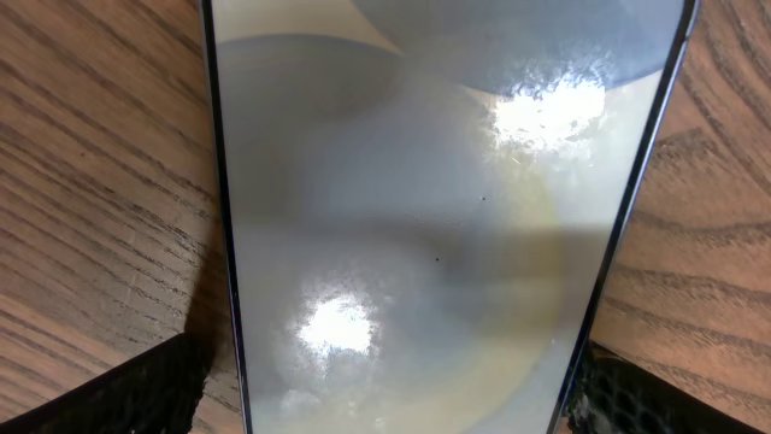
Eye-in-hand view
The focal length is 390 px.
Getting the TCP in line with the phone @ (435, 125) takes 1 cm right and 6 cm up.
